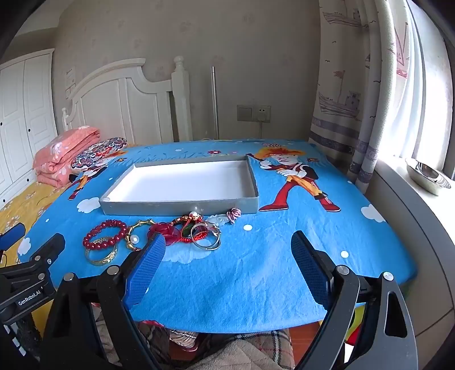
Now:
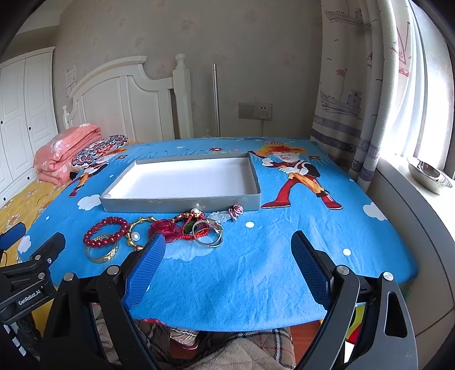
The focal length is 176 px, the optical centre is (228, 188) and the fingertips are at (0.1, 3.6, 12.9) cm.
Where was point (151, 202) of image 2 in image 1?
[150, 205]
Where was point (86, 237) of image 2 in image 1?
[86, 240]
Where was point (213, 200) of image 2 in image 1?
[211, 203]
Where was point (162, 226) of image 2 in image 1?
[161, 229]
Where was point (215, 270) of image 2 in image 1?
[213, 272]
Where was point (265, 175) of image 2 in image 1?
[263, 178]
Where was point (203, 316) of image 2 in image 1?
[201, 318]
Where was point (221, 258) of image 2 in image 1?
[219, 260]
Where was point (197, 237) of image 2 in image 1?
[195, 240]
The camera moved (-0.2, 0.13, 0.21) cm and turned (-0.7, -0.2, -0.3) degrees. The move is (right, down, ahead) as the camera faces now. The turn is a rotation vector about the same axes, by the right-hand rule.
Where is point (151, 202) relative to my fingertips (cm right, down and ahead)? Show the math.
Same point in image 1: (150, 205)
Lens distortion: small
Corrected for the turn = (150, 205) rotated by (0.7, 0.2, 0.3) degrees = (151, 202)
Disparity in x = 151 − 151 = 0 px, too small to triangulate
Estimated depth ≈ 26.4 cm
Right of the camera ≈ -12.5 cm
Down from the camera ≈ 2.3 cm
From the fingertips = (right, down, depth) − fingertips = (-12.5, 2.3, 26.4) − (0.1, 3.6, 12.9) = (-12.6, -1.3, 13.5) cm
Would the fingertips close on that exact spot? no
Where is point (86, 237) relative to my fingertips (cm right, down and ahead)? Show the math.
Same point in image 1: (86, 240)
Lens distortion: too large to triangulate
Estimated depth ≈ 20.6 cm
Right of the camera ≈ -22.9 cm
Down from the camera ≈ 8.0 cm
From the fingertips = (right, down, depth) − fingertips = (-22.9, 8.0, 20.6) − (0.1, 3.6, 12.9) = (-23.0, 4.4, 7.7) cm
Would the fingertips close on that exact spot? no
